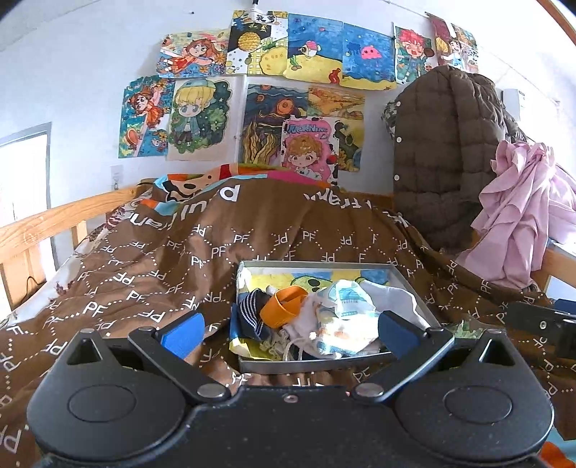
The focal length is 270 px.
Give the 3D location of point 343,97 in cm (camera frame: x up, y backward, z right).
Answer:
(66.1, -103.6, 22.7)

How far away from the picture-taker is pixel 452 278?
549 mm

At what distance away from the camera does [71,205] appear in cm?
46.3

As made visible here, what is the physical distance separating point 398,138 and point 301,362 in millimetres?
837

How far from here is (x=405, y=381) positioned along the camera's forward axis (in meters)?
0.063

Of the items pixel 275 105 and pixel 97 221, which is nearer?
pixel 97 221

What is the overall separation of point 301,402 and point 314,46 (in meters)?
1.293

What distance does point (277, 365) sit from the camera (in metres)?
0.340

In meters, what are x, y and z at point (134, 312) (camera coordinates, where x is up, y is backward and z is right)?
(-0.089, -0.321, -0.217)

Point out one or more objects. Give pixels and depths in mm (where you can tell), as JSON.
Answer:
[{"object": "wooden rail", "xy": [43, 223]}, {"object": "navy striped sock", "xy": [252, 310], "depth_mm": 392}, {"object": "brown quilt", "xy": [180, 259], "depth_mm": 498}, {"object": "brown padded jacket", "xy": [443, 155], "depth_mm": 732}, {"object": "grey metal tray", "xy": [317, 364], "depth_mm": 351}, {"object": "wall", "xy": [72, 72]}]

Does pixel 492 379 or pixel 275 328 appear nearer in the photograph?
pixel 492 379

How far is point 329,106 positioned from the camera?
104.0 cm

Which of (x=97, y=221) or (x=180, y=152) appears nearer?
(x=97, y=221)

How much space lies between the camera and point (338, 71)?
3.251ft

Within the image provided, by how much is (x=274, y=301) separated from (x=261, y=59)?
104.8 centimetres

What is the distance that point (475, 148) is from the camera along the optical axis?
2.067 feet

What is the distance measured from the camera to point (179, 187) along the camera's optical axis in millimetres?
907

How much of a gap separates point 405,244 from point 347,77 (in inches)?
32.18
